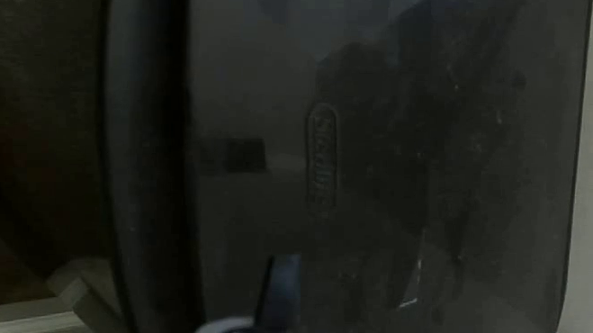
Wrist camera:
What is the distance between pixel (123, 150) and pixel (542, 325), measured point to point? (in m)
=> 0.283 m or so.
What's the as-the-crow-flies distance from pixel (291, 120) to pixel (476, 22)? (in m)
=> roughly 0.111 m
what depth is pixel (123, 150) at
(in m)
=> 0.230 m.
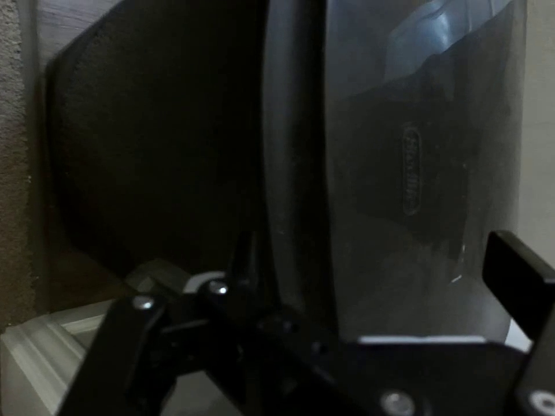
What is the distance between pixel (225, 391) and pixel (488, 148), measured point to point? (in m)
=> 0.226 m or so.
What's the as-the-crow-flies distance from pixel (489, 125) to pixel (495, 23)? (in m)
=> roughly 0.062 m
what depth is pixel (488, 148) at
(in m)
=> 0.261 m.
